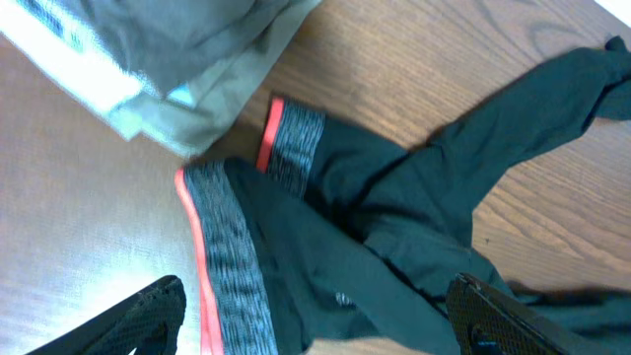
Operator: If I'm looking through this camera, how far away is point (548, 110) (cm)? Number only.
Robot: 36.6
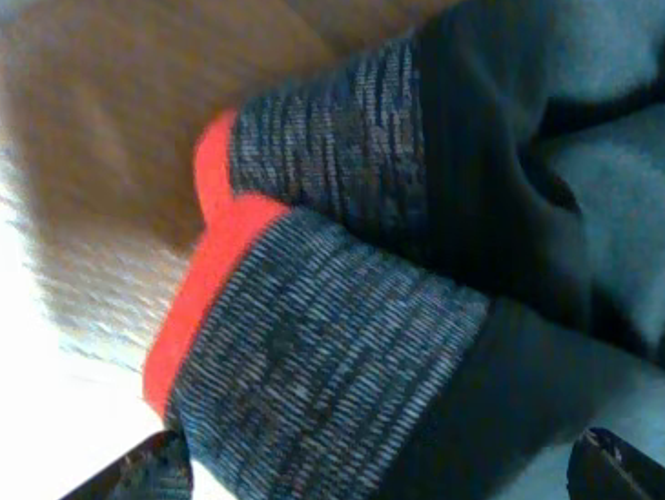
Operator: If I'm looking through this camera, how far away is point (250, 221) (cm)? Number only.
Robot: 9.9
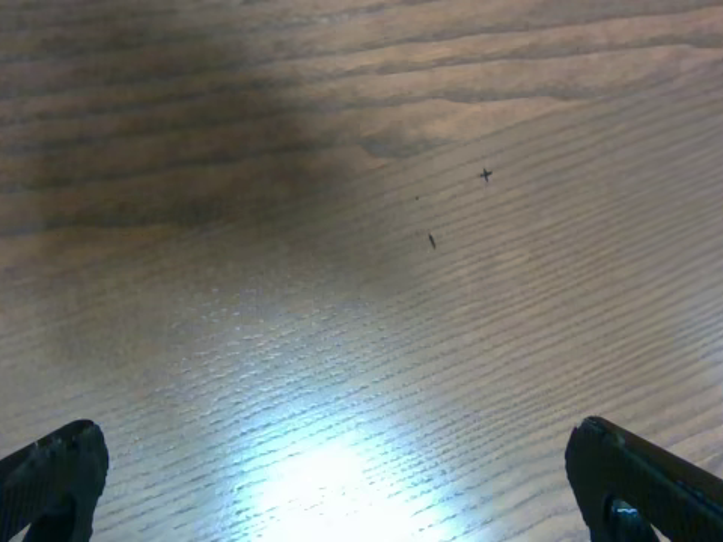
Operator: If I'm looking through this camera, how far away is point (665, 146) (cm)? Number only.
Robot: 23.9
